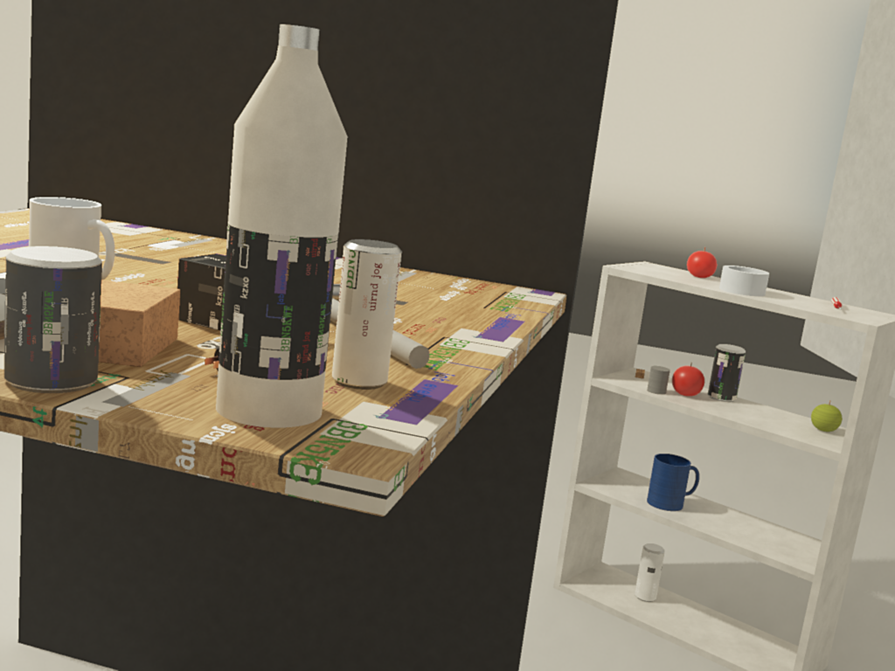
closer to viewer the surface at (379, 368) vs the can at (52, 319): The can at (52, 319)
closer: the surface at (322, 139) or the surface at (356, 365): The surface at (322, 139)
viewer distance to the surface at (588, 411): 2368 mm
